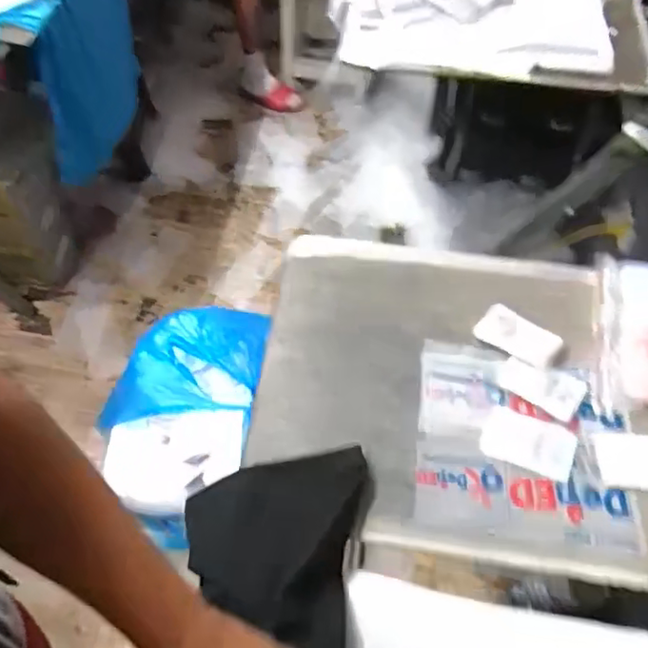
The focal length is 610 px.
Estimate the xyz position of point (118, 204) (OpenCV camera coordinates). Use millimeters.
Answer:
(-686, -397, 2003)

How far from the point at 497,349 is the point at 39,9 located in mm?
1043

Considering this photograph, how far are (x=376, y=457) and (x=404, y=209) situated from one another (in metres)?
1.494

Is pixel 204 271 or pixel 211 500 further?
pixel 204 271

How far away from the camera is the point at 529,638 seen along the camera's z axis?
586 millimetres

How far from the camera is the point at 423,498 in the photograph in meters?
0.661

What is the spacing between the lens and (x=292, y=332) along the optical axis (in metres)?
0.784

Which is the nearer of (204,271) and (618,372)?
(618,372)

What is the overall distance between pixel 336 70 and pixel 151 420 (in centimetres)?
158.5

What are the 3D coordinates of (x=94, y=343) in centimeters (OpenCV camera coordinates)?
(-64.6, 5.4, 167.9)

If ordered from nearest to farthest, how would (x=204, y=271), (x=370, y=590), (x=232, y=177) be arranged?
1. (x=370, y=590)
2. (x=204, y=271)
3. (x=232, y=177)

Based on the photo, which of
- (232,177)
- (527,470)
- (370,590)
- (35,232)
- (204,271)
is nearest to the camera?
(370,590)

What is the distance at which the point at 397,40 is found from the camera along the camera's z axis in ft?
3.955

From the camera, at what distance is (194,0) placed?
240.6cm

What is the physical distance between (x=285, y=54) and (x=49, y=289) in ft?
4.344

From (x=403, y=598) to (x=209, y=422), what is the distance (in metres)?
0.705

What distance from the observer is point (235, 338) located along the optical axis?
1.269m

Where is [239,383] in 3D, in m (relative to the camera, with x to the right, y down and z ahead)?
(-0.168, 0.119, 1.188)

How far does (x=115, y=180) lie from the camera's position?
6.663 ft

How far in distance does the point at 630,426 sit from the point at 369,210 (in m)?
1.500

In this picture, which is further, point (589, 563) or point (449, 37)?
point (449, 37)

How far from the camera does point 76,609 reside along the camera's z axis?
124.0 cm

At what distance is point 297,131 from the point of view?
233.1 centimetres
